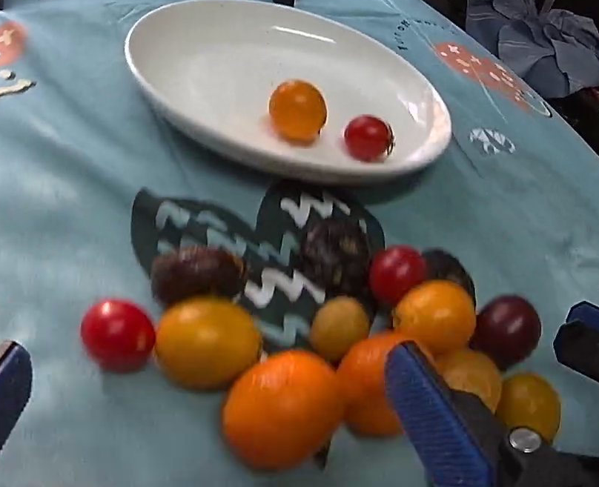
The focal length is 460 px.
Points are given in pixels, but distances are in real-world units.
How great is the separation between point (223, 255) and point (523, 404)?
0.510 ft

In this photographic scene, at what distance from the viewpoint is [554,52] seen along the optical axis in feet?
3.242

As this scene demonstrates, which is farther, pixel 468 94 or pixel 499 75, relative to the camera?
pixel 499 75

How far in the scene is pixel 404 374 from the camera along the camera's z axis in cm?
11.1

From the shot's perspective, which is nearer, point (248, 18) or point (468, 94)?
point (248, 18)

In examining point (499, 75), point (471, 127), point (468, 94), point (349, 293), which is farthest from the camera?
point (499, 75)

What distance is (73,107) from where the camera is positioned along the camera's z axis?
0.271 m

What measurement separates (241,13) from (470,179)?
0.253 m

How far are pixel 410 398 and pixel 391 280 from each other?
115mm

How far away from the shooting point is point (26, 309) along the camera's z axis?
0.175m

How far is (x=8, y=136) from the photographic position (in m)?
0.233

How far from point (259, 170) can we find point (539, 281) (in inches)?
8.21

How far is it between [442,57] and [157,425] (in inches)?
19.48

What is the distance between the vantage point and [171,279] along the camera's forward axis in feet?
0.579

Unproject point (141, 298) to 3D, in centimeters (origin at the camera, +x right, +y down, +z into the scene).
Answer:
(-7.2, 2.6, 20.1)

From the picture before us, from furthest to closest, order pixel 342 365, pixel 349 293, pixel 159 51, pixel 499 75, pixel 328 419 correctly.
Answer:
pixel 499 75 → pixel 159 51 → pixel 349 293 → pixel 342 365 → pixel 328 419

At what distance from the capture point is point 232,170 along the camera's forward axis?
0.270 metres

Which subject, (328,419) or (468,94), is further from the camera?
(468,94)

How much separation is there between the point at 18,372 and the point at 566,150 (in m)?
0.530

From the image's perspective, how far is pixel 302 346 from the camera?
21.1 centimetres

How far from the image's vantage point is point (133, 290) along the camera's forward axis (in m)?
0.203

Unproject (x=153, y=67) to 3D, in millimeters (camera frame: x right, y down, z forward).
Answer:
(-103, -128, 299)

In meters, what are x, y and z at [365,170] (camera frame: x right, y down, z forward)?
(0.037, -0.040, 0.252)
